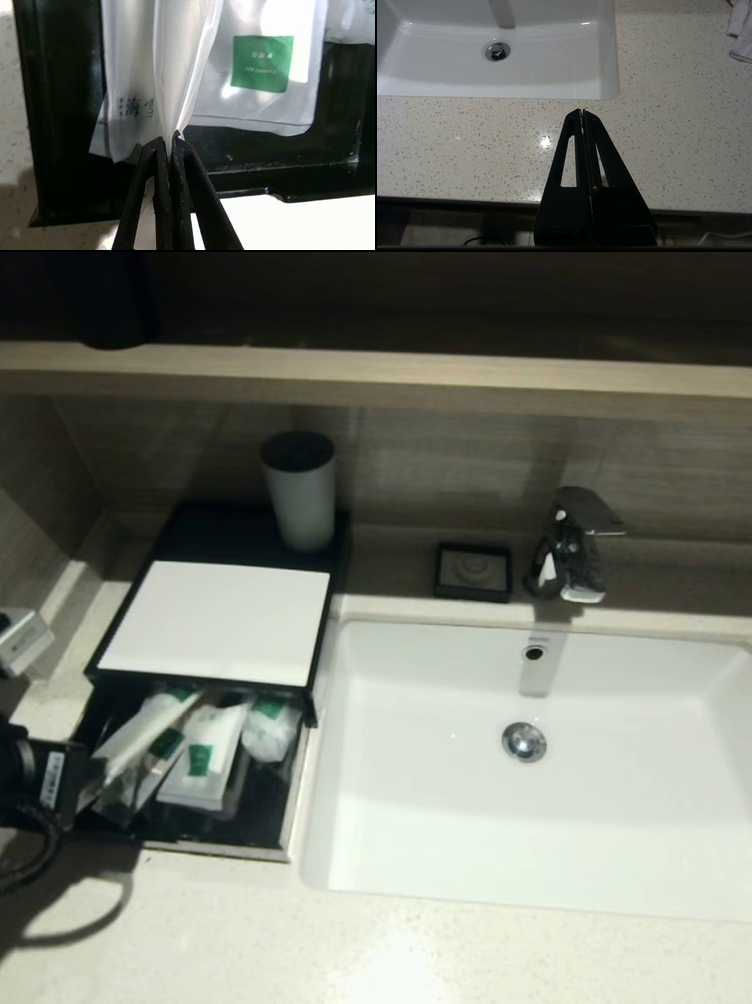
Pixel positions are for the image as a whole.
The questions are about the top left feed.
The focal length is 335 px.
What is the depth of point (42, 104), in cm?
18.4
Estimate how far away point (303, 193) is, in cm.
17.5
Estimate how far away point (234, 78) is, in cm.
17.7
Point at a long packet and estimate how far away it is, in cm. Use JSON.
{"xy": [164, 53], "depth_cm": 14.4}
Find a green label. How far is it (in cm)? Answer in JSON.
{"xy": [261, 63], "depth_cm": 17.1}
